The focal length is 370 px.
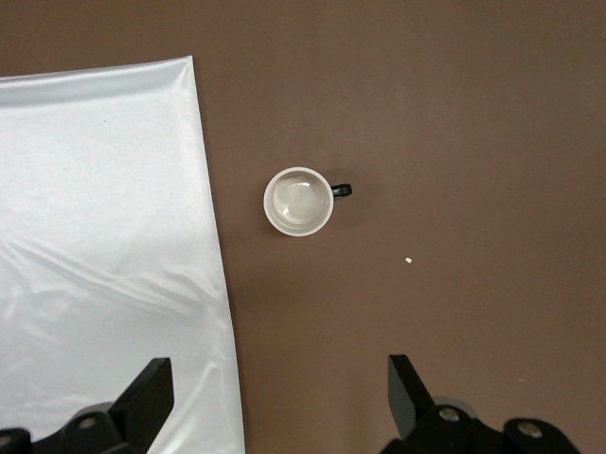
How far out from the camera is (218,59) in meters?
0.553

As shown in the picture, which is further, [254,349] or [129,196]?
[254,349]

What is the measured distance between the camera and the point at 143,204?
58.0cm

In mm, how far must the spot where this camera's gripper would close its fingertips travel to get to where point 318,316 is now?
454

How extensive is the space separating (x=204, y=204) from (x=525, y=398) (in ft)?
2.095

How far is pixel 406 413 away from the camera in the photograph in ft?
0.402

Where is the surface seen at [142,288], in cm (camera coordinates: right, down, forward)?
(-26.7, 9.8, 59.7)

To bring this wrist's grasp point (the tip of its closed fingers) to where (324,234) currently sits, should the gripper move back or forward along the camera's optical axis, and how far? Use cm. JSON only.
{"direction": "forward", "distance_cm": 42.7}

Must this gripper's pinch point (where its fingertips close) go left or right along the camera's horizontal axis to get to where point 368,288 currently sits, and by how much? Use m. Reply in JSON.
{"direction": "right", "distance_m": 0.115}

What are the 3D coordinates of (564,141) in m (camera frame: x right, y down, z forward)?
(0.409, -0.138, 0.572)

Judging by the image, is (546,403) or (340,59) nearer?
(340,59)

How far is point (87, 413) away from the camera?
4.21 inches

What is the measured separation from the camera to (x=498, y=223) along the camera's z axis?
1.933 ft

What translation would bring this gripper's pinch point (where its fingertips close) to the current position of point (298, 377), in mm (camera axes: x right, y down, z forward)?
(0, 195, 459)

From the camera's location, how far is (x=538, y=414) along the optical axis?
0.634 m

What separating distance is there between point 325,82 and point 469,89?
222 mm

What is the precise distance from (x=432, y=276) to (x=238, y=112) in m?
0.407

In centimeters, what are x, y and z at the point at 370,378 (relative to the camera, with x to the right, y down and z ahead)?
(11.2, 25.7, 62.4)

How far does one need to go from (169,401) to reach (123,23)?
1.942 feet

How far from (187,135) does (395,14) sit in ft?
1.194

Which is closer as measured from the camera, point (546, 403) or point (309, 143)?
point (309, 143)

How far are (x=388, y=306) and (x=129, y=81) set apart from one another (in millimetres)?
542

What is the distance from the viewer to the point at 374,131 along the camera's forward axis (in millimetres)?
569

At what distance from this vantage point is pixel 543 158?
576 millimetres

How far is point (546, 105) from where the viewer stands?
0.565 meters
